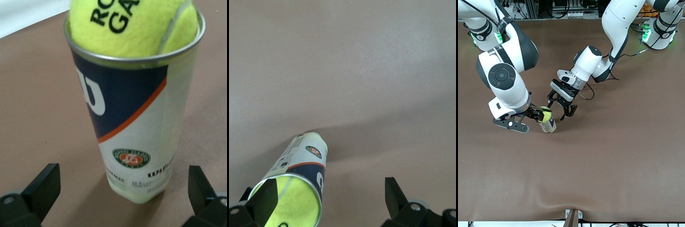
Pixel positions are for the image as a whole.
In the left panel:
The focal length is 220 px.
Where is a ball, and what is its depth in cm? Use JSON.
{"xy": [131, 8], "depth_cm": 9.7}
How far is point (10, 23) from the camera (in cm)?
54.5
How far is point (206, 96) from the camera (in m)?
0.36
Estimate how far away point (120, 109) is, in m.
0.12
